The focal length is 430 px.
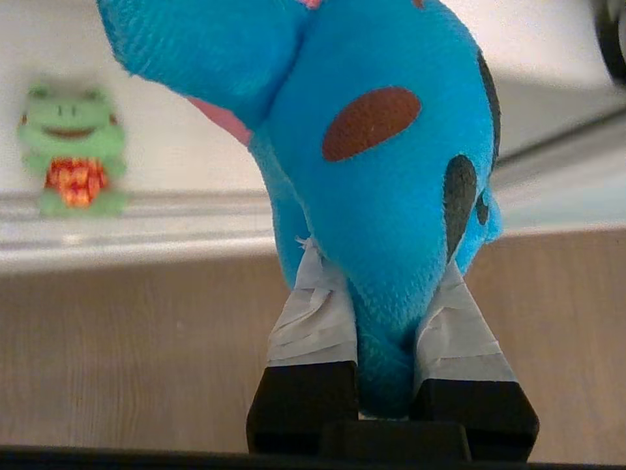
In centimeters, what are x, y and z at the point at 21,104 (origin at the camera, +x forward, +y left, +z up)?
(63.4, 42.1, 18.9)

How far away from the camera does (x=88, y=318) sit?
2.239 ft

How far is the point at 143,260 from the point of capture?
672 millimetres

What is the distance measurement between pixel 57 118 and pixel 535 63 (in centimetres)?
60.0

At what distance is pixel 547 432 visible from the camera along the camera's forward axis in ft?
3.219

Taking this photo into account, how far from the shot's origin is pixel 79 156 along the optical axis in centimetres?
59.5

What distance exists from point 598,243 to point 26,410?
143.1 centimetres

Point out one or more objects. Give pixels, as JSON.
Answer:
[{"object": "plush toy", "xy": [372, 163]}]

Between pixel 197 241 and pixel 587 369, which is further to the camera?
pixel 587 369

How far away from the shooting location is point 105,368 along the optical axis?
67.8 cm

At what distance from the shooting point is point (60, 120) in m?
0.598

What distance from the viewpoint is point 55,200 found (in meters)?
0.584

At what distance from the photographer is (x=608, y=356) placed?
1.138 meters

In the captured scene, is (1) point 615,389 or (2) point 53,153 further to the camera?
(1) point 615,389

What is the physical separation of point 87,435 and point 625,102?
0.841 metres

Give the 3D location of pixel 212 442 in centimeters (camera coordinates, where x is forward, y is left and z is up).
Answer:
(71.4, 16.8, -34.9)

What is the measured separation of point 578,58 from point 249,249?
538 mm

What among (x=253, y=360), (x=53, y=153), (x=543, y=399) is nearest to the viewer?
(x=53, y=153)
